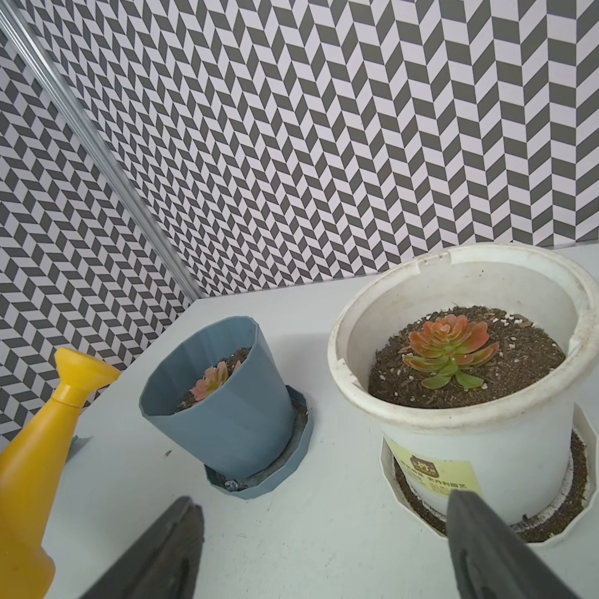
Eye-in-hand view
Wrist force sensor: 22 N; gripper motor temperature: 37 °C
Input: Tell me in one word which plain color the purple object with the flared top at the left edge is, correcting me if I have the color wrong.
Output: Yellow
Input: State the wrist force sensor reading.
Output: 22 N
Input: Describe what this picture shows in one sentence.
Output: Two potted succulents, one in a white pot and one in a blue pot, stand on a white surface beside a yellow object with a flared top, in front of walls with a dark and light geometric pattern.
